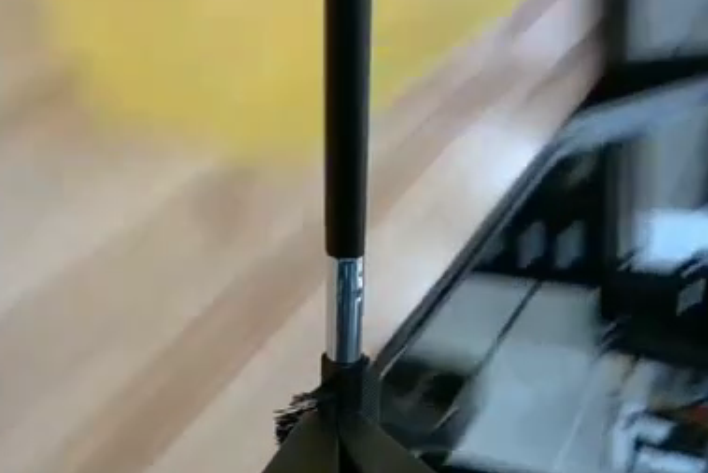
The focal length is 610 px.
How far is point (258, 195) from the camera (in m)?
0.230
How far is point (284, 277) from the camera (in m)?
0.252
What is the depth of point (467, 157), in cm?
36.8
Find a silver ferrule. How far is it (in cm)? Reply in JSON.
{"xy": [344, 279], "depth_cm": 9.7}
